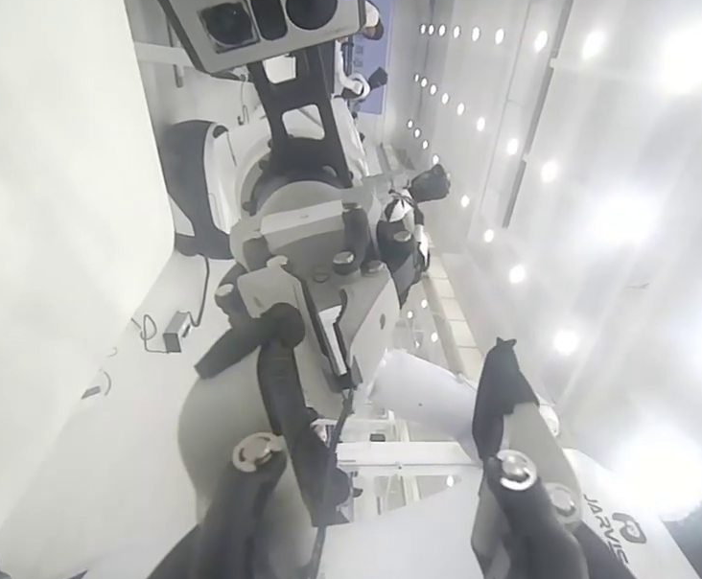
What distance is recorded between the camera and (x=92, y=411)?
5.643ft

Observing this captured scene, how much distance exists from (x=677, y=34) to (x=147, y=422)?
18.724ft

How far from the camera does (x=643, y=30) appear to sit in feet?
15.609

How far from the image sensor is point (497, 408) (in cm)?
10.3

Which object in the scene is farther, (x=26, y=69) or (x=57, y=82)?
(x=57, y=82)

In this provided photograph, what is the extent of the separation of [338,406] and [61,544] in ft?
6.043

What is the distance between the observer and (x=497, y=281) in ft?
22.311

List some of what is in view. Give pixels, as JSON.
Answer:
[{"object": "thin black zip tie", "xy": [315, 552]}]

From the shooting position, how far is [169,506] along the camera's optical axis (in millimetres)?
2163

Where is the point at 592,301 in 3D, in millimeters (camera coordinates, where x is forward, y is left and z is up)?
(5005, -2997, -184)

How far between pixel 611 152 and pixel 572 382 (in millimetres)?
2779

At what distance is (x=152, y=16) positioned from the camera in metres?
2.407

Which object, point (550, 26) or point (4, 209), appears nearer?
point (4, 209)

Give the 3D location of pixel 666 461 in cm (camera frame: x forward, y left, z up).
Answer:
(390.5, -335.8, -182.6)

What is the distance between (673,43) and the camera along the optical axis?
4402mm

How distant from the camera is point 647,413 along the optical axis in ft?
13.683

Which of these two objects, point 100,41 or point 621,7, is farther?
point 621,7

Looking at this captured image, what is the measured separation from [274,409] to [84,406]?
1.888 meters
